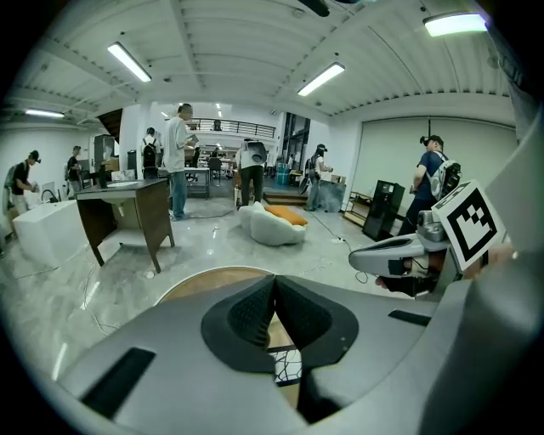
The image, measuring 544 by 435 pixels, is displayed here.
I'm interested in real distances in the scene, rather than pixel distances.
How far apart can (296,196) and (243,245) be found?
2.600 meters

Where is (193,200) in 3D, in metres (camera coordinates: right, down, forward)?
(-1.866, -0.304, 2.764)

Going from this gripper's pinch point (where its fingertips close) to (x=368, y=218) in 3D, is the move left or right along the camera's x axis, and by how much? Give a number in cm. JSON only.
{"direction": "right", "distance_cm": 182.1}

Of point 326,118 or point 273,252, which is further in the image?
point 326,118

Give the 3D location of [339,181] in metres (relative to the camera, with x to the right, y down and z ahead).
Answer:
(1.848, -0.888, 3.228)

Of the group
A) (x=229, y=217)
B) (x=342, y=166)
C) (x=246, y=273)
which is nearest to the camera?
(x=246, y=273)

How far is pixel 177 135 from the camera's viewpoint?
4.291 feet

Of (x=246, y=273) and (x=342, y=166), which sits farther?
(x=342, y=166)

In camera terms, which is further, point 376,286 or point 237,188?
point 237,188

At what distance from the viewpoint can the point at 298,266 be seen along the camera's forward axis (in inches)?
49.16

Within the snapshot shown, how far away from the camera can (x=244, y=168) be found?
6.847ft

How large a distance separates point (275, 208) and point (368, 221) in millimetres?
1815

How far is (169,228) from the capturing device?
113.5 cm

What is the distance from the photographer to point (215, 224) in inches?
73.16

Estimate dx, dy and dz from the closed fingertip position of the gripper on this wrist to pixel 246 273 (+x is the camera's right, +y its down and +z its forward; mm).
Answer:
(-126, 227, 457)

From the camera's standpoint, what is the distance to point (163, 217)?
1004 mm

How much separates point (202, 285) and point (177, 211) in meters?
1.791

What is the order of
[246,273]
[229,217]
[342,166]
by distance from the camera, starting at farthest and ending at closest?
[342,166] > [229,217] > [246,273]

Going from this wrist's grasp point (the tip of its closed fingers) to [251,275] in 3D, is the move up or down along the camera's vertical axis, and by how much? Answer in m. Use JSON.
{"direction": "down", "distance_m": 0.238}

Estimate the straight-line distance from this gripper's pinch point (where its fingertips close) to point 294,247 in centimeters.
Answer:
152.5

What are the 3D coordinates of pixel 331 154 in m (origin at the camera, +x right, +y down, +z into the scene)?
(1.811, -1.833, 3.538)

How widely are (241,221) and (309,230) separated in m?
1.159

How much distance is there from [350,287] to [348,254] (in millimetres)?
606

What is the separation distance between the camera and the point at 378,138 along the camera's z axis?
2244 millimetres

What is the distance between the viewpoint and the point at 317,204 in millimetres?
3212

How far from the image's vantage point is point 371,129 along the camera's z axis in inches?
92.45

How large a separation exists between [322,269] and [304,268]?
196 millimetres
